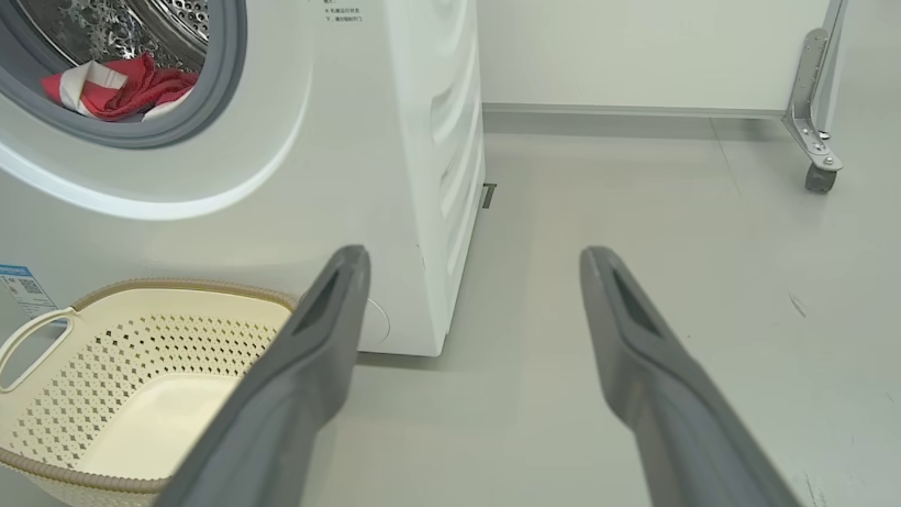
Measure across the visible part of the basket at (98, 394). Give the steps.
True size ≈ 23.8 cm
Edges: (35, 482), (182, 281)
Size in pixels = √((182 − 35)² + (482 − 281)²) = 249 px
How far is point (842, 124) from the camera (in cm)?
112.7
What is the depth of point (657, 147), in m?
1.091
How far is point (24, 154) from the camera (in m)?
0.567
